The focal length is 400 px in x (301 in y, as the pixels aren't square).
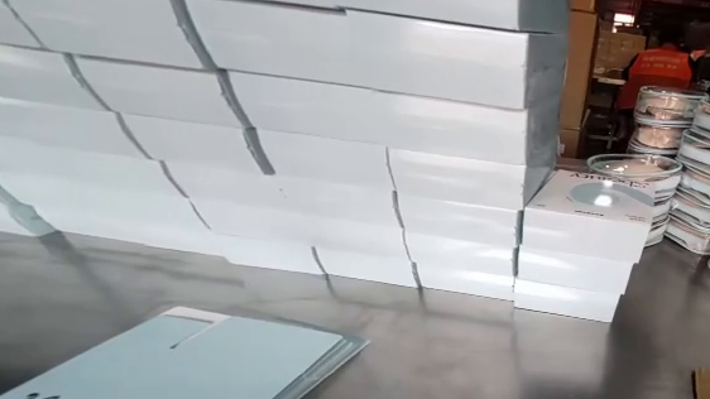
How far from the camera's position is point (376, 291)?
2.097ft

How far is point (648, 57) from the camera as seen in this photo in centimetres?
273.9

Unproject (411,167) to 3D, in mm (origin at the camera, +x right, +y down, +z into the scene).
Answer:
(52, -47, 473)

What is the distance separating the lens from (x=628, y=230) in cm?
35.6

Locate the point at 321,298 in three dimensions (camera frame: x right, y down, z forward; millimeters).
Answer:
(-53, 180, 647)

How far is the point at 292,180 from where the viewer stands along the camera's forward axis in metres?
0.588

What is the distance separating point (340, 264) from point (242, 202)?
14.5 centimetres

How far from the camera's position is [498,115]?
373 mm

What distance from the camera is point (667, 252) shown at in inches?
24.21

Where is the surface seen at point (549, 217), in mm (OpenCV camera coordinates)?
(180, 12, 408)

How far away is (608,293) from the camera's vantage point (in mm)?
409

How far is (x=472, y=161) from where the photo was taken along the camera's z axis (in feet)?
1.389

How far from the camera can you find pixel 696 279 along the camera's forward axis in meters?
0.552

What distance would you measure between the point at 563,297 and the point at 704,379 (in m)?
0.217
